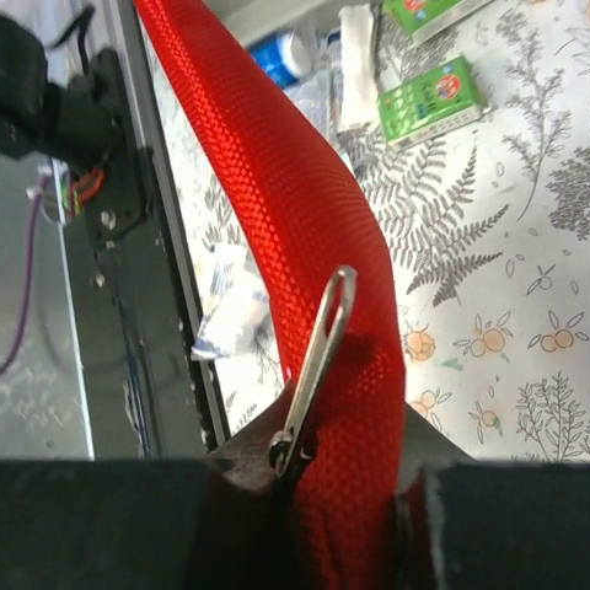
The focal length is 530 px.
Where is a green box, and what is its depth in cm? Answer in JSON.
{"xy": [435, 103], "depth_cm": 31.6}
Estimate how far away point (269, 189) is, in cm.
9.3
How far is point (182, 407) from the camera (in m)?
0.403
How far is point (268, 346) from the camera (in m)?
0.373
